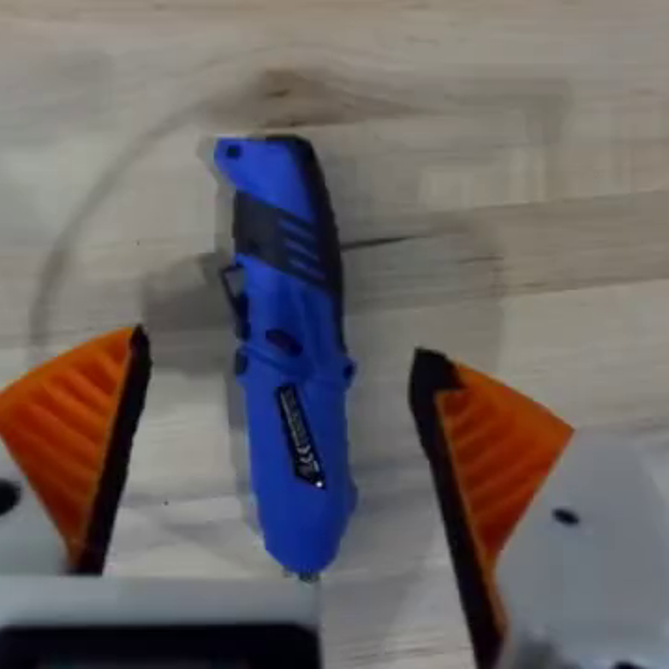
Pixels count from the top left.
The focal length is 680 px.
estimated width of the blue screwdriver at (285, 354): 49 millimeters
max dimension of the blue screwdriver at (285, 354): 201 millimeters
